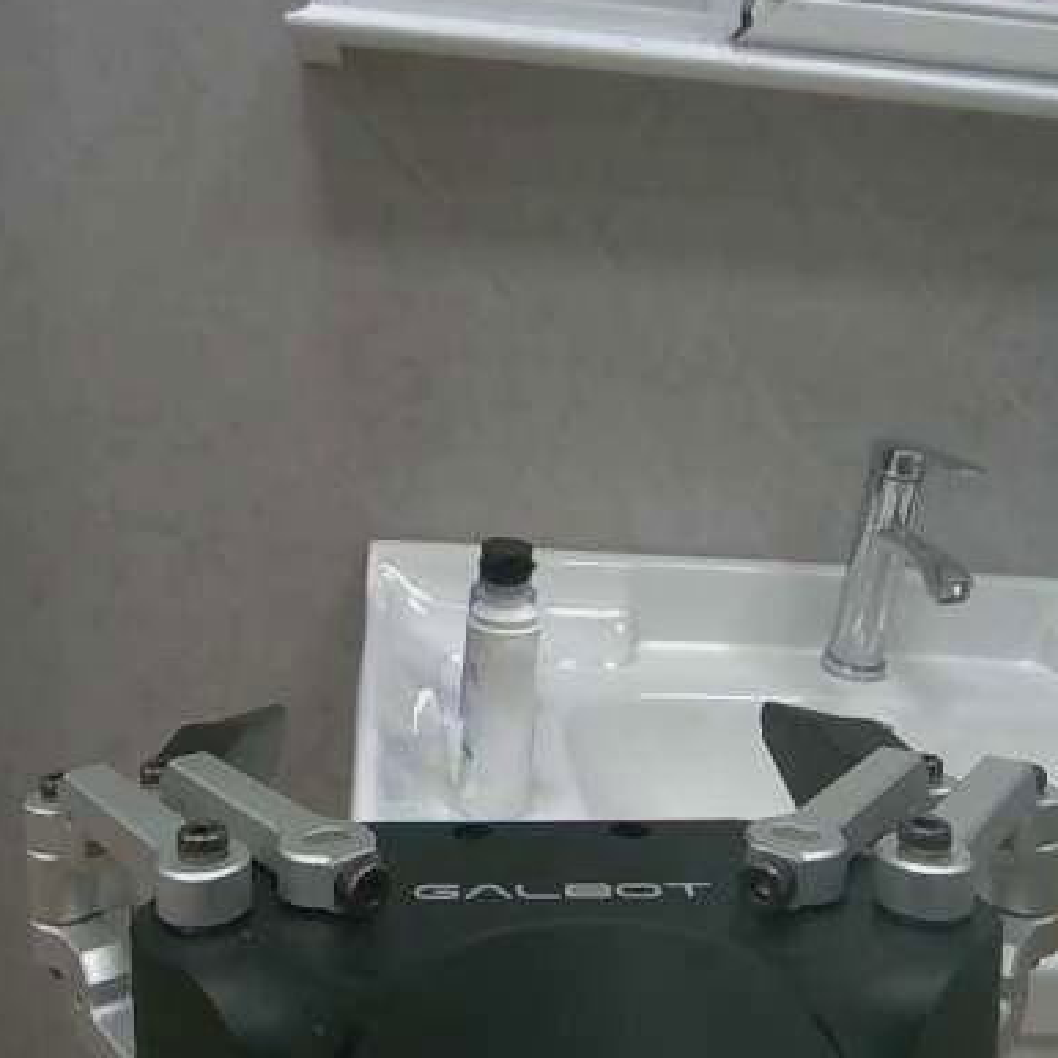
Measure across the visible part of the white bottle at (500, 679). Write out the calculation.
True size ≈ 4.0 cm
Edge pixels: (462, 678), (536, 681)
Size in the image = √((536 − 462)² + (681 − 678)²) = 74 px
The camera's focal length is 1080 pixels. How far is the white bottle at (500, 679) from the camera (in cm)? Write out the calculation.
Distance = focal length × true size / size in the image = 1080 × 4.0 / 74 = 58.4 cm
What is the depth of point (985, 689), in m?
0.866
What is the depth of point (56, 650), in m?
0.889
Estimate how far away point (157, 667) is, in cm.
89.8
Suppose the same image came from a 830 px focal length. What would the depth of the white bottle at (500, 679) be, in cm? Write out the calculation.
Distance = focal length × true size / size in the image = 830 × 4.0 / 74 = 44.9 cm
